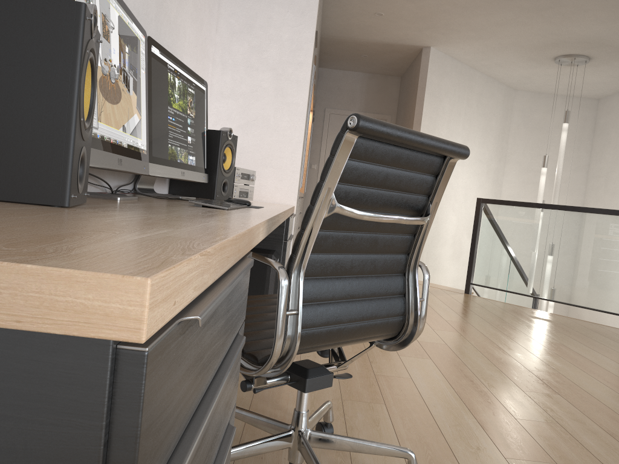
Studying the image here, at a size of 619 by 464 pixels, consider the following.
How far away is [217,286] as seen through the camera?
585mm

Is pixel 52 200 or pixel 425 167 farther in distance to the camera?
pixel 425 167

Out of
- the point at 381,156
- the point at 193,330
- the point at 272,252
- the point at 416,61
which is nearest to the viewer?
the point at 193,330

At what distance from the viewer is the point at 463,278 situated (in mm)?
7422

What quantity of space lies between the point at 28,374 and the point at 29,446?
0.05 meters

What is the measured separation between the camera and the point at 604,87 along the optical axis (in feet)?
23.3

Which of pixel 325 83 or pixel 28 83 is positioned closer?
pixel 28 83

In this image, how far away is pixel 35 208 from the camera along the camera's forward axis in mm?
786

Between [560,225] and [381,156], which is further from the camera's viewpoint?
[560,225]

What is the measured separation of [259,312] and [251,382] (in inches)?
9.8

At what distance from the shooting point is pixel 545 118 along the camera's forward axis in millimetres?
7820

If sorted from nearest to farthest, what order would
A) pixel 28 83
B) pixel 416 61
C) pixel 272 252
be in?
pixel 28 83
pixel 272 252
pixel 416 61

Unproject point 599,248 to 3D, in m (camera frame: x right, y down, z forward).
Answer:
(2.55, 0.14, 4.71)

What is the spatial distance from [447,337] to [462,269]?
4.04 meters

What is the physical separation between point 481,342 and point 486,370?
0.65 metres

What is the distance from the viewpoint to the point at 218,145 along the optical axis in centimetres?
251

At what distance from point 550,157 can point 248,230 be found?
26.1 ft

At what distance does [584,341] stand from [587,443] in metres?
2.07

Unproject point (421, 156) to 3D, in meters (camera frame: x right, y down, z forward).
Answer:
(0.28, -0.19, 1.34)

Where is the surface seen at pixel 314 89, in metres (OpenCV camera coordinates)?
(0.05, -1.44, 5.40)

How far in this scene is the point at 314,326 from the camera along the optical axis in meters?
1.25

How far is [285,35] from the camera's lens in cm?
327

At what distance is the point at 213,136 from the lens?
2.52m
